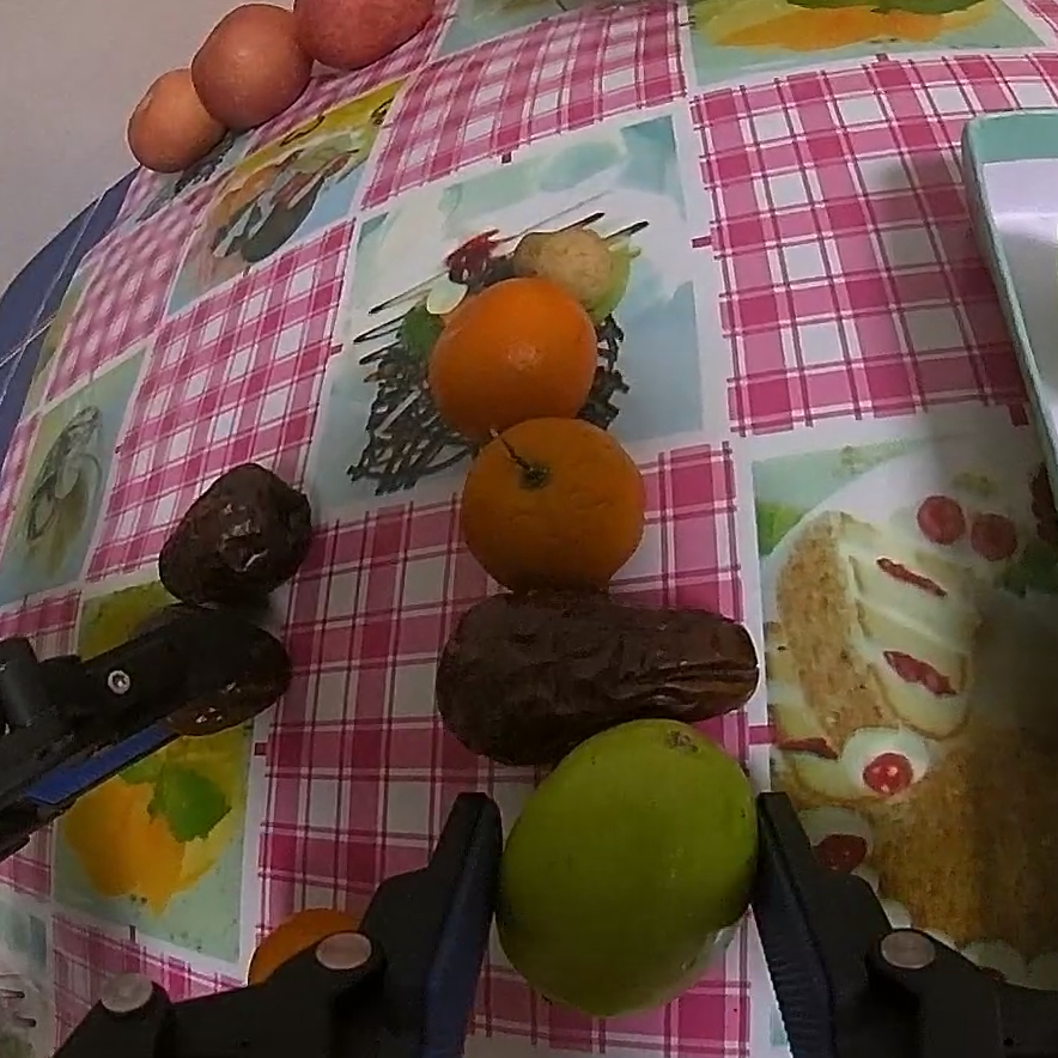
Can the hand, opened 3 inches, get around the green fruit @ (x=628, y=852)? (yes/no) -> yes
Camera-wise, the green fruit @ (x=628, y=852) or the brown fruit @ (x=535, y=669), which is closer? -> the green fruit
